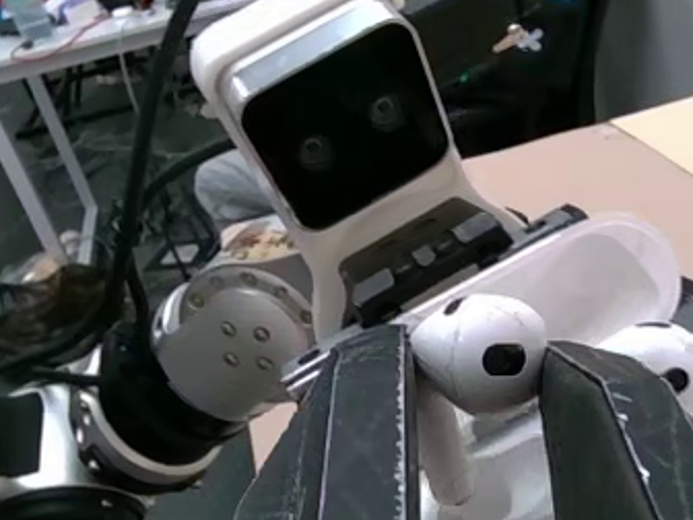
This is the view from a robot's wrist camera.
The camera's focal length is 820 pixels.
> How distant is point (289, 40) from the tiny white stemmed earbud at (471, 362)?
~97 mm
> Tell me the distance between the camera and point (116, 446).
~318 mm
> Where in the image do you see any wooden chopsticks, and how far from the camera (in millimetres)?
can't see any wooden chopsticks
